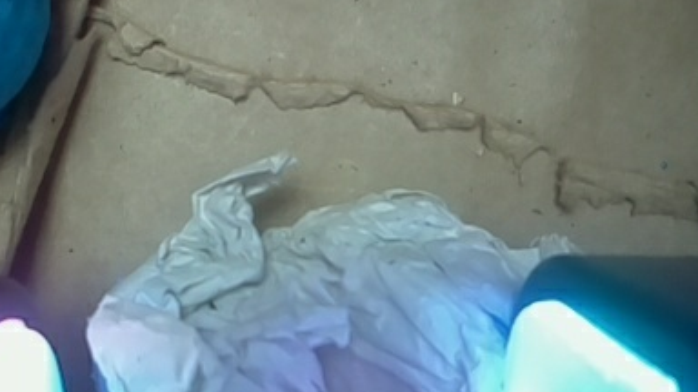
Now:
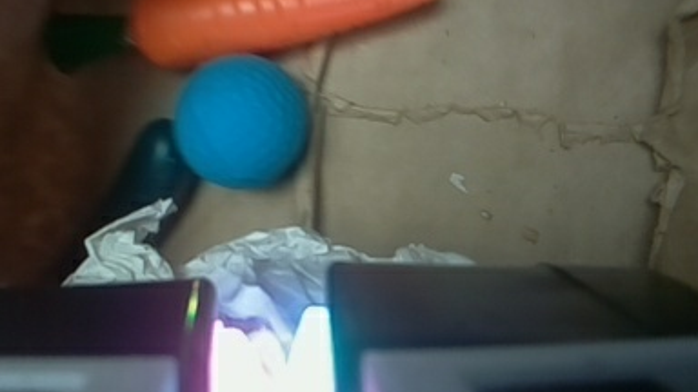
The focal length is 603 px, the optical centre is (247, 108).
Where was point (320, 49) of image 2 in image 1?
out of view
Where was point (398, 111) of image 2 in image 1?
[250, 76]
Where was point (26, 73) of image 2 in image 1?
out of view
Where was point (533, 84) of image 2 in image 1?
[522, 73]
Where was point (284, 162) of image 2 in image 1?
out of view
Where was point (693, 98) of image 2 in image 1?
out of view
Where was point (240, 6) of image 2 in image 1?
out of view
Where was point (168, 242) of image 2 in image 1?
out of view
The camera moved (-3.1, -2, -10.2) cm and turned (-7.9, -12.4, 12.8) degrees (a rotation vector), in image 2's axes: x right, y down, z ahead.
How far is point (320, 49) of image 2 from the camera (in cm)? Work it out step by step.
In image 1: out of view, so can't triangulate
Depth by eye: about 19.2 cm
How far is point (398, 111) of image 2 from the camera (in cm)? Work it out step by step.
In image 1: (250, 76)
Lens distortion: small
Without the rotation = (250, 76) rotated by (7.9, 12.4, -12.8) degrees = (366, -25)
Parallax in y = -25 - 111 = -136 px
Pixels from centre = -25 - 108 = -133 px
Depth = (focal length * move down - pixels from centre * move ahead) / parallax = (603 * (-2) - (-133) * (-10.2)) / (-136) = (-1206 - 1356.6) / (-136) = -2562.6 / (-136) = 18.8 cm
